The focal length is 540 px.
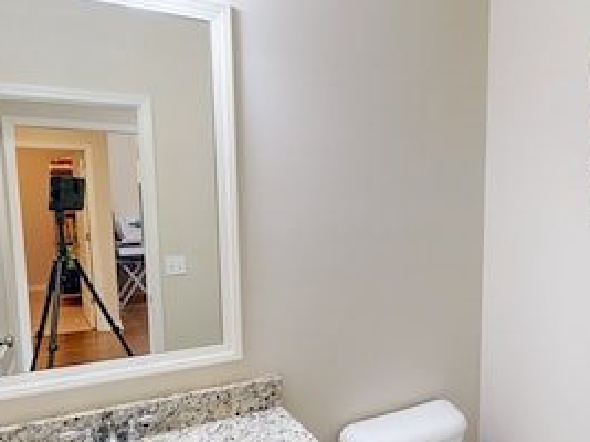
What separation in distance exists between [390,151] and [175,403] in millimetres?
955

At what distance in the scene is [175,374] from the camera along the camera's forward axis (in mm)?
1498

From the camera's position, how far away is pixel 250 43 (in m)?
1.54

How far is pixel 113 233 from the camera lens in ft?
4.87

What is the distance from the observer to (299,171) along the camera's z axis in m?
1.60

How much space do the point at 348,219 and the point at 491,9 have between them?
897 mm

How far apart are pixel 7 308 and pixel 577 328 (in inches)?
59.9

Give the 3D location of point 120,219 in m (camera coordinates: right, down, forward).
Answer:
(-0.42, 0.00, 1.49)

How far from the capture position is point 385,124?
5.55 feet

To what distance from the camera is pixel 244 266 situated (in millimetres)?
1558

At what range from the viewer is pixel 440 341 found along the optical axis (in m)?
1.83

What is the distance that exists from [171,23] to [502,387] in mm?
1539

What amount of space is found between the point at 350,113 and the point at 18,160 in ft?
2.80

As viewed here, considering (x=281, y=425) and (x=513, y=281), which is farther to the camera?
(x=513, y=281)

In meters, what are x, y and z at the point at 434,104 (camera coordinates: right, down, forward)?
(0.47, -0.38, 1.75)

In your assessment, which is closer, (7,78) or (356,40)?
(7,78)

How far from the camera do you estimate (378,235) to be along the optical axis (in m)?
1.70

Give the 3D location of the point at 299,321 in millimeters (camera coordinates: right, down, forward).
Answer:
(27, 302, 1619)

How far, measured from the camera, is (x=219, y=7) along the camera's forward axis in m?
1.49

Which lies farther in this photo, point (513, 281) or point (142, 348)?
point (513, 281)

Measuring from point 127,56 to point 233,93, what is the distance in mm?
261
